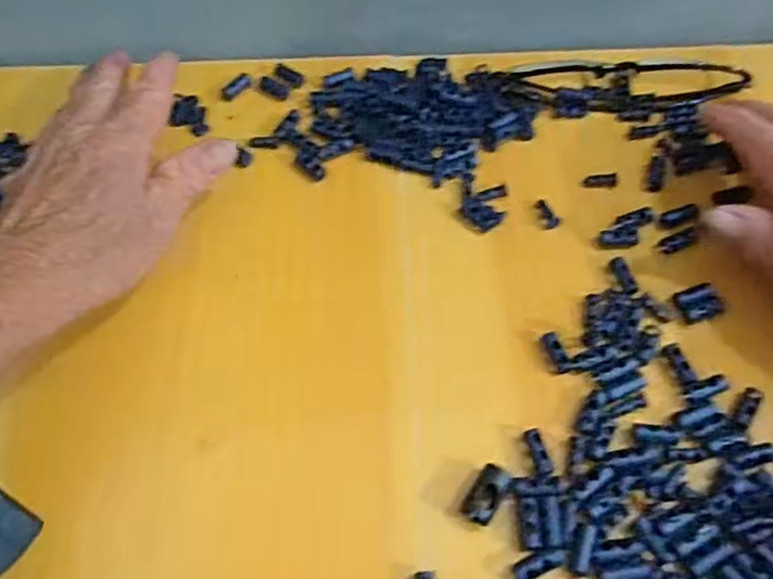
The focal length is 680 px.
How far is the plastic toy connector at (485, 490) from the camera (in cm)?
26.3
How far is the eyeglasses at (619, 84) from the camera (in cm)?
37.8
